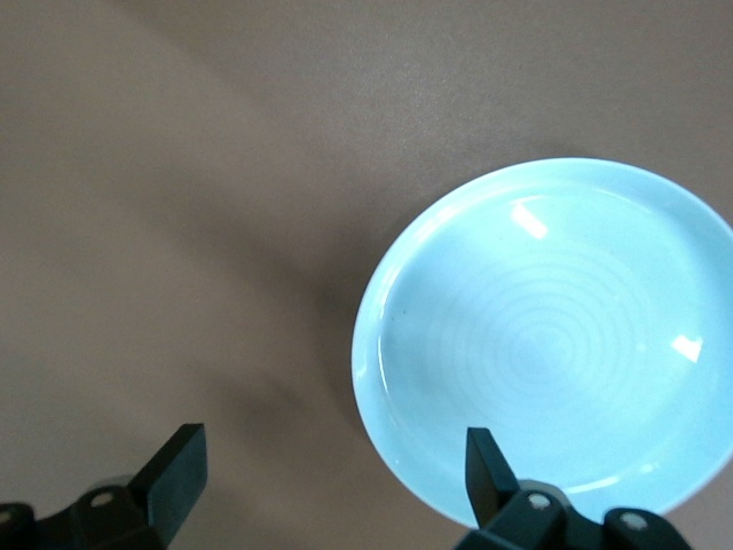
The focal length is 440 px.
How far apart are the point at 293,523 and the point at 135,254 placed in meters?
0.168

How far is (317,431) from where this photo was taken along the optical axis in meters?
0.233

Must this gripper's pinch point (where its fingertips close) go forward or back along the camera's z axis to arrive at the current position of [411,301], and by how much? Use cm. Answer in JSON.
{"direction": "forward", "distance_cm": 4.9}

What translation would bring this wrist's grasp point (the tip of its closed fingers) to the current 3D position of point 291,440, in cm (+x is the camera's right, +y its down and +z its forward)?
(-3.1, 2.7, 7.2)

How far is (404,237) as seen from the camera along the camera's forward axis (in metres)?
0.200

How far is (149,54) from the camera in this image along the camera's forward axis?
20.3 cm

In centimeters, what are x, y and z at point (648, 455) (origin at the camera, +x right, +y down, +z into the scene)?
(13.7, 8.8, 21.6)

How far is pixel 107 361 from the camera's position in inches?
9.23

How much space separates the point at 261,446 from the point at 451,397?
10.5cm

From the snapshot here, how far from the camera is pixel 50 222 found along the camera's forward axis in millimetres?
222

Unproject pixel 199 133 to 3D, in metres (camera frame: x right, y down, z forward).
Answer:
(-0.080, -0.068, 0.208)

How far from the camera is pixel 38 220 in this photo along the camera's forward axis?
0.222m

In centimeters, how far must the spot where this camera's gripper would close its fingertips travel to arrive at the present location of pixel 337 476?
8.8

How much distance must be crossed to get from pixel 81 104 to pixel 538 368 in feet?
0.833

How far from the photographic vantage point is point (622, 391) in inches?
8.44

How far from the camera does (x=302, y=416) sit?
0.762ft

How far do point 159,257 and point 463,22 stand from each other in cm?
18.0

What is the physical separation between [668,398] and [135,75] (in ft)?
0.974

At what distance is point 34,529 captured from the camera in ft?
0.332

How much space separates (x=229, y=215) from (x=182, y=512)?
0.131m

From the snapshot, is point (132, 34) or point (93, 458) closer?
point (132, 34)

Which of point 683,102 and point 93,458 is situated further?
point 93,458

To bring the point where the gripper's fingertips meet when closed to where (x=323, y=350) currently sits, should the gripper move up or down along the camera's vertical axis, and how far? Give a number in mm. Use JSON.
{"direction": "up", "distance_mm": 23}

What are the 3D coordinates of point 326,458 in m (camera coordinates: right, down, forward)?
(-0.023, 0.097, 0.236)

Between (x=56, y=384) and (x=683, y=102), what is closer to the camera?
(x=683, y=102)
